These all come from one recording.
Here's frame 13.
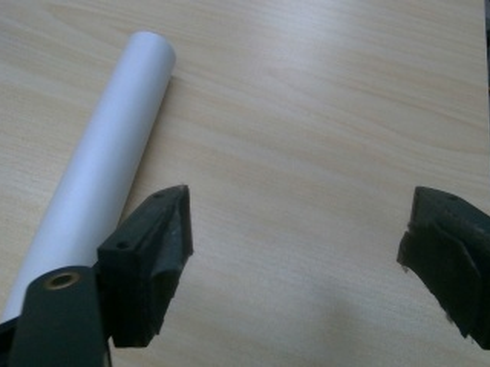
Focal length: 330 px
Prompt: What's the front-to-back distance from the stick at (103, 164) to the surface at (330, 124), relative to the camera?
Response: The gap is 3.9 centimetres.

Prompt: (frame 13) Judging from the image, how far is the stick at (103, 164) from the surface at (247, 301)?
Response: Straight line: 8.2 centimetres.

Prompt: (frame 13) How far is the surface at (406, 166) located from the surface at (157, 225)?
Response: They're about 14.3 centimetres apart.

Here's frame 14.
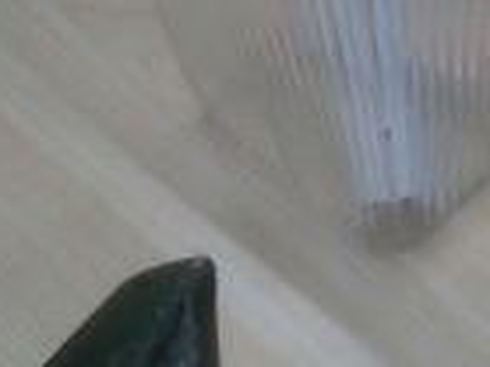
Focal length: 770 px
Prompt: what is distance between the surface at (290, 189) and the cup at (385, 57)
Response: approx 8.9 centimetres

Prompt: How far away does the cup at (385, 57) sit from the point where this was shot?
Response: The camera is 16.7 centimetres from the cup at (385, 57).

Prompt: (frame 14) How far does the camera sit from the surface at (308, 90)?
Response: Roughly 19.7 centimetres from the viewpoint.

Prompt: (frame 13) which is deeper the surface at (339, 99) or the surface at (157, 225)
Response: I think the surface at (339, 99).

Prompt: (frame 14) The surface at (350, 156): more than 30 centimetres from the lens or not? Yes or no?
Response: no

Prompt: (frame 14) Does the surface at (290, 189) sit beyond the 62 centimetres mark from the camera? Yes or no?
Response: no

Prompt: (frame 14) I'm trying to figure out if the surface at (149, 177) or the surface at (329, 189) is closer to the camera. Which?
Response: The surface at (329, 189) is nearer.

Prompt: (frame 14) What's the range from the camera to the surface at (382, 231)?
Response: The camera is 22.2 centimetres from the surface at (382, 231).

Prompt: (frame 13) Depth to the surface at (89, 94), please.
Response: The depth is 18.3 centimetres.

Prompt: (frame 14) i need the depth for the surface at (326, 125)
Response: Its depth is about 20.2 centimetres.

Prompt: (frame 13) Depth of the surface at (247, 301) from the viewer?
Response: The depth is 13.5 centimetres.

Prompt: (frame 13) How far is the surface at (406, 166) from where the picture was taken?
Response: It's roughly 17.0 centimetres from the lens.

